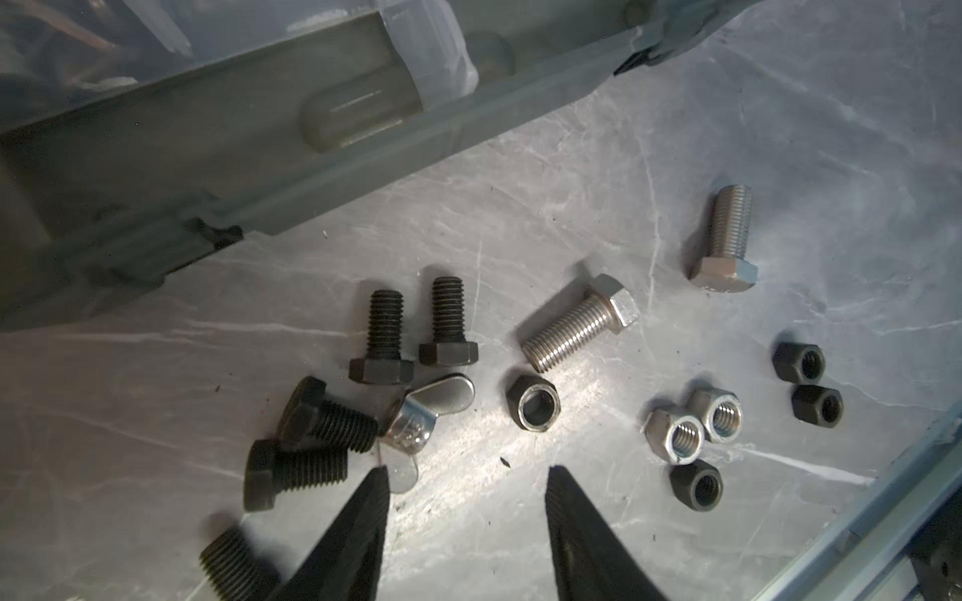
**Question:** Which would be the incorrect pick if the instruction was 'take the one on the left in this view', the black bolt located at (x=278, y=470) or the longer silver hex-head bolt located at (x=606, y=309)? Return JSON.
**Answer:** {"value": "the longer silver hex-head bolt"}

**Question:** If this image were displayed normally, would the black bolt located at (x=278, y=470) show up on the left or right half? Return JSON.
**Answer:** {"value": "left"}

